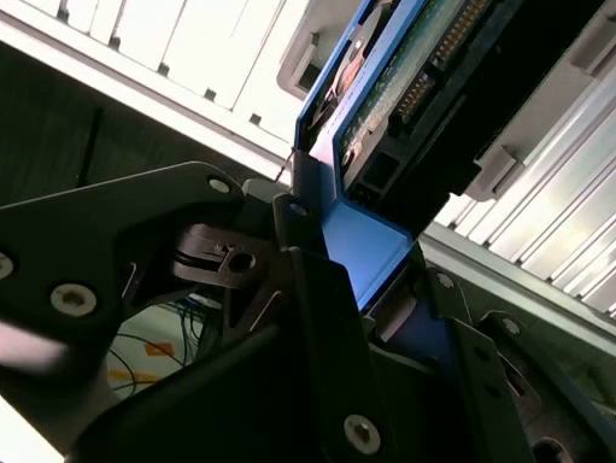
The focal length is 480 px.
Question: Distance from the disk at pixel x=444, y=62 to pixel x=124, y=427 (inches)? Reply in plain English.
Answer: As the crow flies, pixel x=124, y=427 to the disk at pixel x=444, y=62 is 3.7 in.

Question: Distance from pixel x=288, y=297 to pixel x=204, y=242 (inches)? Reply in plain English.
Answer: As the crow flies, pixel x=204, y=242 to pixel x=288, y=297 is 1.1 in.

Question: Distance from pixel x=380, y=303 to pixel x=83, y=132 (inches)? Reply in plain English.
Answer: As the crow flies, pixel x=83, y=132 to pixel x=380, y=303 is 51.6 in.

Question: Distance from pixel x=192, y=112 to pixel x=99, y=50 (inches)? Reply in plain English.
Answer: As the crow flies, pixel x=99, y=50 to pixel x=192, y=112 is 3.2 in.

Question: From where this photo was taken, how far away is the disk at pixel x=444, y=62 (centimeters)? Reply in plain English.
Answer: The estimated depth of the disk at pixel x=444, y=62 from the camera is 10.7 cm.

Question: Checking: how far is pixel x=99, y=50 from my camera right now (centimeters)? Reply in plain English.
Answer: The camera is separated from pixel x=99, y=50 by 36.4 cm.

